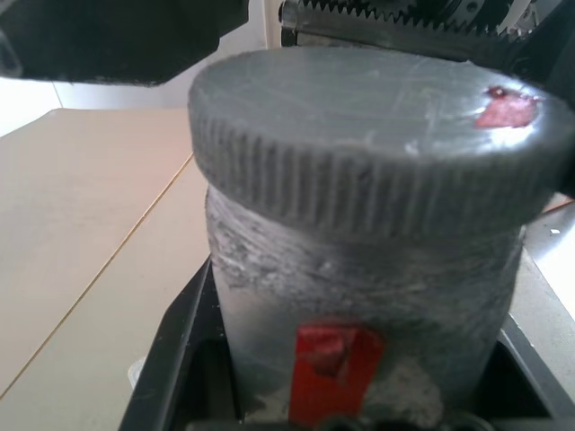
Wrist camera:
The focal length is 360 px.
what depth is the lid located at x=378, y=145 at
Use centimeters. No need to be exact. 5 centimeters
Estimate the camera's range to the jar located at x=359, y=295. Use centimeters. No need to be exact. 6 centimeters
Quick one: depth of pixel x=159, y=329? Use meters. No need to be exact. 0.06 meters
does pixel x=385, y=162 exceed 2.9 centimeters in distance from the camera yep
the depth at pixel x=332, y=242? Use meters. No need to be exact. 0.05 meters
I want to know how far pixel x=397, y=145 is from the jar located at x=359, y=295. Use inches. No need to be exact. 1 inch
